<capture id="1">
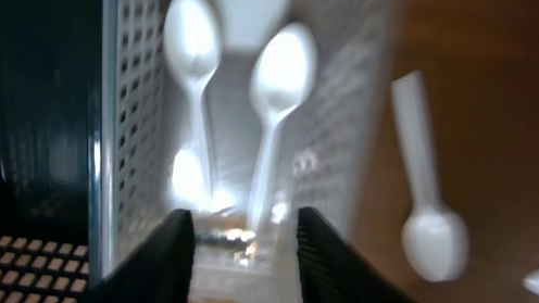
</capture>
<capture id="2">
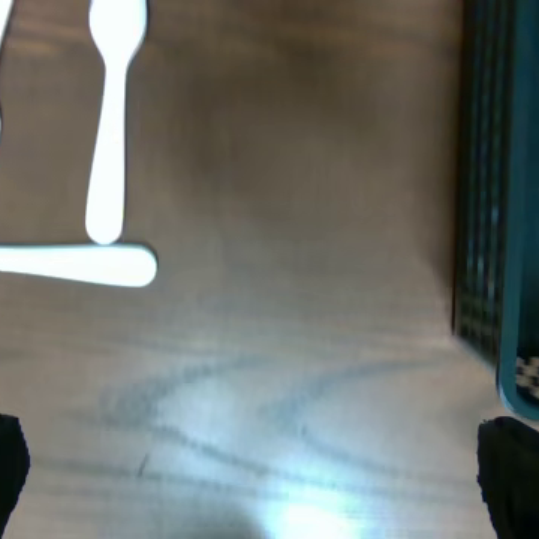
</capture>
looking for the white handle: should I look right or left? Left.
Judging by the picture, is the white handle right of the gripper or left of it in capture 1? Right.
